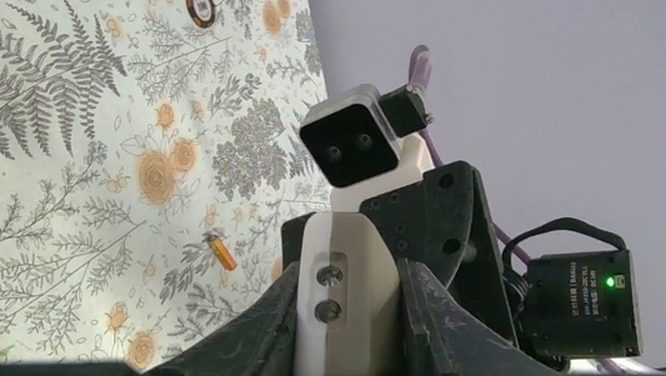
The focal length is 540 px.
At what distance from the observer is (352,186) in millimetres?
263

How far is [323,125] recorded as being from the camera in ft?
0.812

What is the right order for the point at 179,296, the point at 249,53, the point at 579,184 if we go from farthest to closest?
the point at 579,184
the point at 249,53
the point at 179,296

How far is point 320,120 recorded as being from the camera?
0.247 meters

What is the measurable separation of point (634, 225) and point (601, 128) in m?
0.147

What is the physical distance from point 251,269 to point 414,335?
0.500 metres

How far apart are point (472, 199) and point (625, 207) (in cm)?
59.0

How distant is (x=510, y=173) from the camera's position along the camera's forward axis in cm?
75.0

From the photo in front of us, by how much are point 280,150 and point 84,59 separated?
28.0cm

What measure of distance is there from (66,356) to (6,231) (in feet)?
0.312

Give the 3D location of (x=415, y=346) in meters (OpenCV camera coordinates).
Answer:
(0.015, 0.029, 0.095)

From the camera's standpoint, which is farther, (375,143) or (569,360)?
(569,360)

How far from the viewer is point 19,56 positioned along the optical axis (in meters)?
0.360

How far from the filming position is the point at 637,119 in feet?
2.166

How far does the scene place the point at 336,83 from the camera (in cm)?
80.2

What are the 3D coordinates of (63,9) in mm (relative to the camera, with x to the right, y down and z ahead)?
(-189, -125, 392)

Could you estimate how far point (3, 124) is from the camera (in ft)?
1.135

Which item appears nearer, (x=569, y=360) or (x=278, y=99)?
(x=569, y=360)

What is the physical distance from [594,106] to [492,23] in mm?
170

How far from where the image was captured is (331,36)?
2.559 feet

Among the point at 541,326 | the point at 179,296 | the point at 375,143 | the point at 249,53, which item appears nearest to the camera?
the point at 375,143

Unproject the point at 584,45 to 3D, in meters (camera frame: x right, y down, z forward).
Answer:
(0.315, -0.179, 0.657)

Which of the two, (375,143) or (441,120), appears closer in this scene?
(375,143)
